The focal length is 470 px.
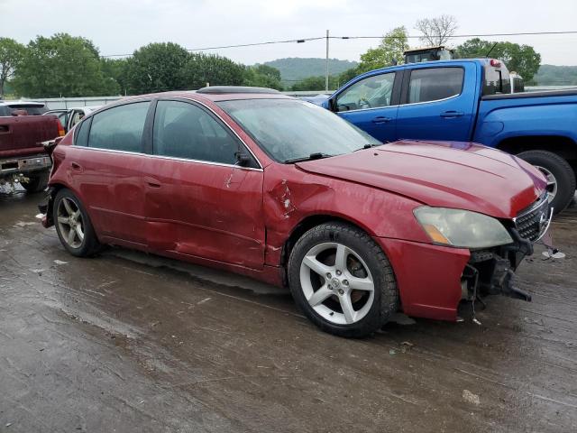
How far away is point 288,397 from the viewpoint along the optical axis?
8.32 feet

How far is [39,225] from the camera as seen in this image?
21.4ft

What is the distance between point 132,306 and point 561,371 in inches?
117

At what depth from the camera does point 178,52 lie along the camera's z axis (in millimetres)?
79562

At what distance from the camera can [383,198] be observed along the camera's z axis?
286 centimetres

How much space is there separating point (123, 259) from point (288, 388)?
2.87 metres

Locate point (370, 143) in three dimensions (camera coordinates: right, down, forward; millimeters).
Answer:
(707, -622, 4062)

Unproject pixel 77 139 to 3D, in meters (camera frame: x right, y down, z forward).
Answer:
(-2.14, -0.78, 4.83)

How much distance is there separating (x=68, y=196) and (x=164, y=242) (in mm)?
1516

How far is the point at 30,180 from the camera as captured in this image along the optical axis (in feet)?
29.5

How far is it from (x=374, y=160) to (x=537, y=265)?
6.70 ft

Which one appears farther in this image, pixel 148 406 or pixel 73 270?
pixel 73 270

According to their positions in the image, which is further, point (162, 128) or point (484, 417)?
point (162, 128)

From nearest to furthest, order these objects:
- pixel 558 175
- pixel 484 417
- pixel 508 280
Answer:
pixel 484 417, pixel 508 280, pixel 558 175

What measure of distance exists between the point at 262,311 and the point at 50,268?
2426mm

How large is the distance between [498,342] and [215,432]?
1844 millimetres

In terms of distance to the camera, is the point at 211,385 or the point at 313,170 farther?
the point at 313,170

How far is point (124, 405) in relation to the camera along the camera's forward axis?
2.51 metres

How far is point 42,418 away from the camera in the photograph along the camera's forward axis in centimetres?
244

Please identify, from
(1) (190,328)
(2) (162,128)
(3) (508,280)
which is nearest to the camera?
(3) (508,280)

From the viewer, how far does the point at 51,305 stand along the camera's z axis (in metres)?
3.79

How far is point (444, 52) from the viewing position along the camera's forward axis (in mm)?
12367

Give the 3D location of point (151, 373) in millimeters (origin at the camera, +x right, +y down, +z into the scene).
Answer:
(-808, 925, 2805)
